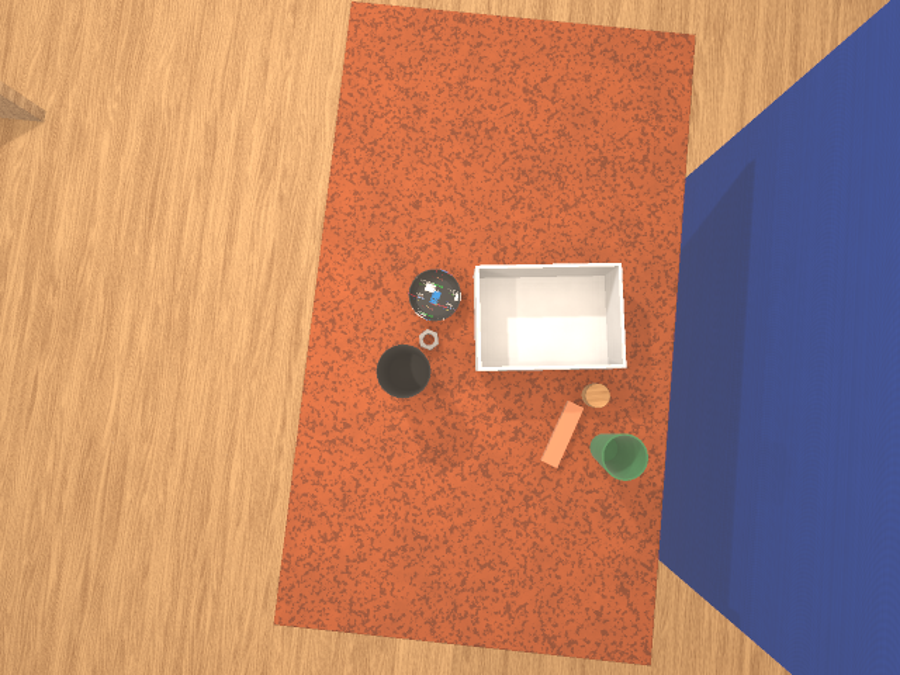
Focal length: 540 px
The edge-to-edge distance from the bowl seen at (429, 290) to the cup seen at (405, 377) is 2.3 inches.
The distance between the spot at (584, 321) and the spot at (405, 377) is 13.2 inches.
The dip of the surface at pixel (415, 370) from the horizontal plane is 0 degrees.
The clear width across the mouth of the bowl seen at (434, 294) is 3.5 inches.
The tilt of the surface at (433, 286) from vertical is 89 degrees.
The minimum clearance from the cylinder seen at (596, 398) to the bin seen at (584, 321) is 1.0 inches.
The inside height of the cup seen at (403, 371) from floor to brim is 4.3 inches.
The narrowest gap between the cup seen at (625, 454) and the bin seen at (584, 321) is 4.1 inches.
